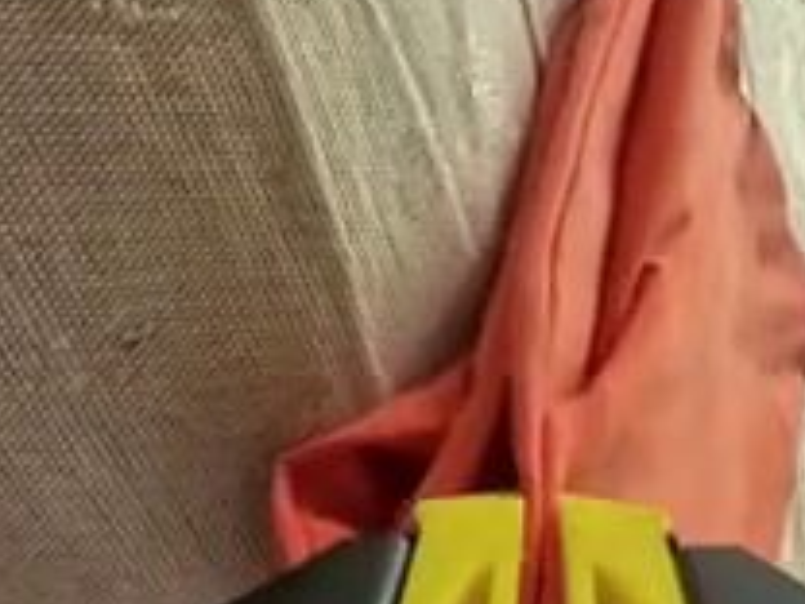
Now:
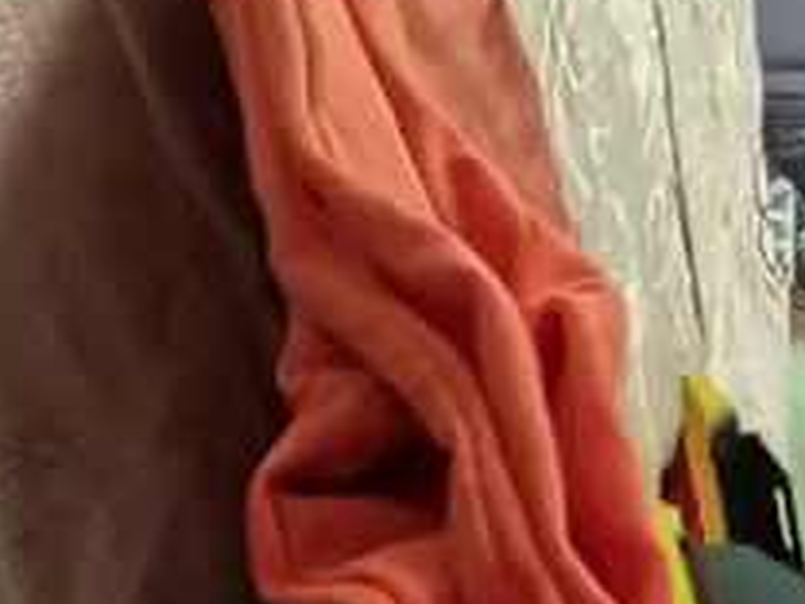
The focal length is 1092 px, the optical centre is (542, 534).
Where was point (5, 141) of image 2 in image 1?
[511, 167]
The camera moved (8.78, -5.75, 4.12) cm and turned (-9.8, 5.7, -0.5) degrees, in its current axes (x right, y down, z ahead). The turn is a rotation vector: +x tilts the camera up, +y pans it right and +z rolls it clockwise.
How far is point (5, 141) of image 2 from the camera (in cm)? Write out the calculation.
Match in image 1: (511, 167)
Lens distortion: too large to triangulate
Depth by eye ≈ 22.3 cm
